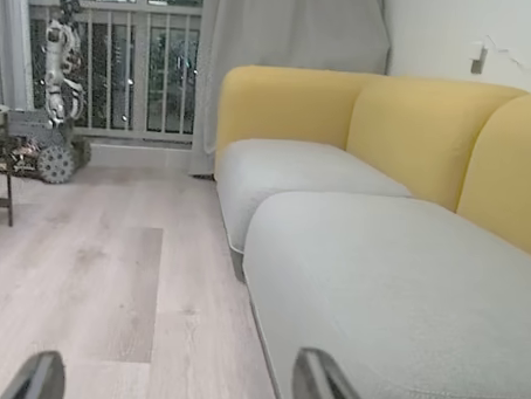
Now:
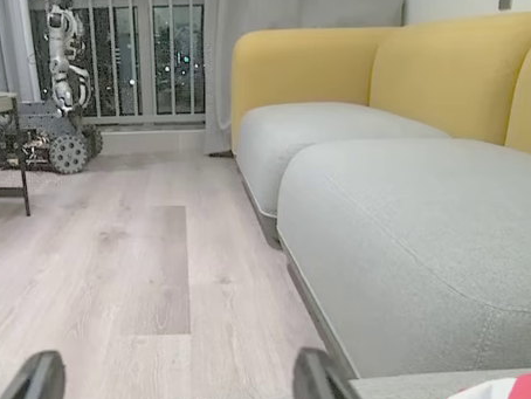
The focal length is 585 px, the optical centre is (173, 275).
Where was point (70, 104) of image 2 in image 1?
[62, 117]
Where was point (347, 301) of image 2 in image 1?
[288, 353]
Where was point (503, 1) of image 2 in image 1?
[475, 66]
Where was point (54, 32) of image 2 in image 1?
[51, 46]
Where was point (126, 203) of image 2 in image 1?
[107, 220]
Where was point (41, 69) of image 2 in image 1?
[36, 77]
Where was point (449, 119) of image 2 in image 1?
[413, 176]
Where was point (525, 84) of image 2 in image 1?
[480, 155]
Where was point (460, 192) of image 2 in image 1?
[396, 264]
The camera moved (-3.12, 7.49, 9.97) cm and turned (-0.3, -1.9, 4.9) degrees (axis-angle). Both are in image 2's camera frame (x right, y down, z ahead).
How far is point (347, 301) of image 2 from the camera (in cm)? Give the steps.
Match in image 1: (288, 353)
Lens distortion: small
With the camera's turn undone = (288, 353) rotated by (0.3, 1.9, -4.9) degrees = (314, 339)
Disparity in y = 339 - 301 = 38 px
Pixels from centre = 339 - 275 = 64 px
Depth = (focal length * move down - pixels from centre * move ahead) / disparity = (585 * 7.49 - 64 * 9.97) / 38 = (4381.65 - 638.08) / 38 = 3743.57 / 38 = 98.5 cm
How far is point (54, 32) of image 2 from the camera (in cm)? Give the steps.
Match in image 1: (51, 46)
Lens distortion: small
With the camera's turn undone = (51, 46) rotated by (0.3, 1.9, -4.9) degrees = (52, 54)
Disparity in y = 54 - 32 = 22 px
Pixels from centre = 54 - 275 = -221 px
Depth = (focal length * move down - pixels from centre * move ahead) / disparity = (585 * 7.49 - (-221) * 9.97) / 22 = (4381.65 - (-2203.37)) / 22 = 6585.02 / 22 = 299.3 cm
